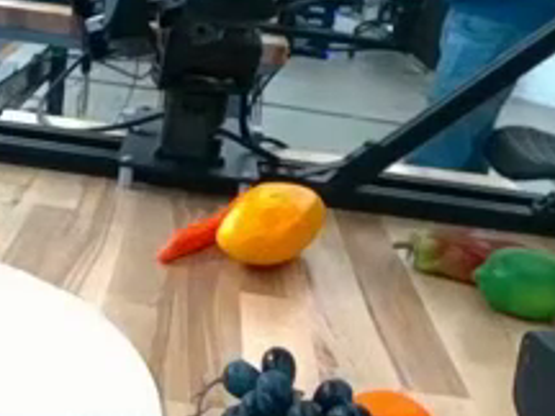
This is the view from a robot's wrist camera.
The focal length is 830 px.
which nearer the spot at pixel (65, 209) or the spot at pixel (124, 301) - the spot at pixel (124, 301)
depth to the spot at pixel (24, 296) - 508 mm
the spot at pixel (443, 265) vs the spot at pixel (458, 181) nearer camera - the spot at pixel (443, 265)
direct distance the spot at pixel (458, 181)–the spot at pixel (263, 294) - 340 mm
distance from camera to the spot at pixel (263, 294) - 579 mm
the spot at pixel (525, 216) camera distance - 811 mm
